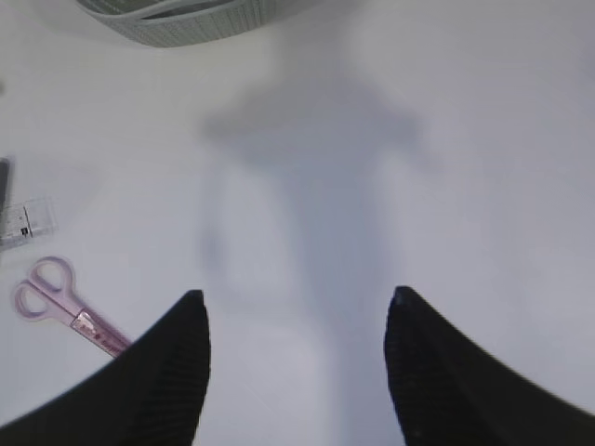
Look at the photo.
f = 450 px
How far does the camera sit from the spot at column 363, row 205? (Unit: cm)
Close to 36.5 centimetres.
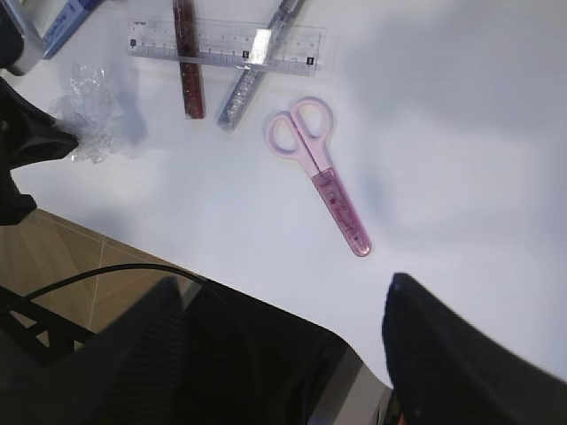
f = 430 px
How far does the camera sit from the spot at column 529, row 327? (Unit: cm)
Close to 28.9 centimetres.
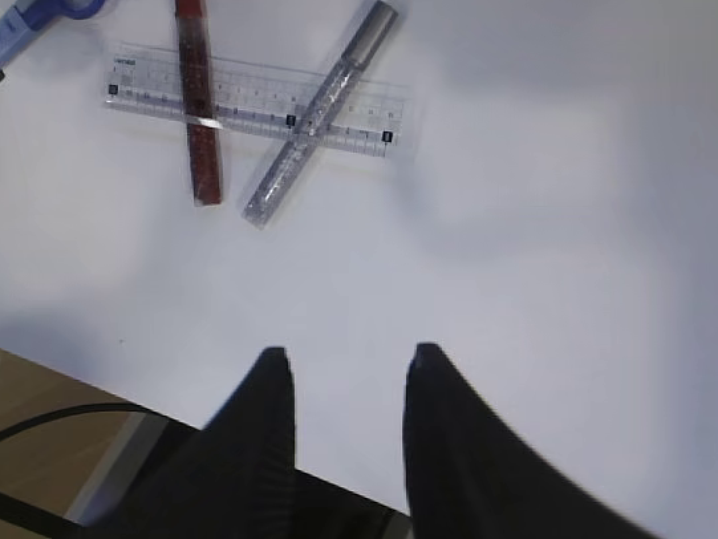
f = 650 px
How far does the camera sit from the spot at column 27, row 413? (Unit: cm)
Close to 138.4 centimetres.
